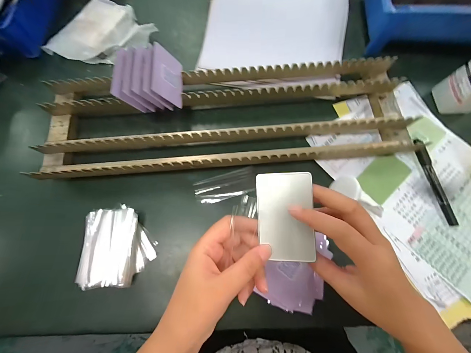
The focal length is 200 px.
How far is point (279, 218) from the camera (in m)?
0.201
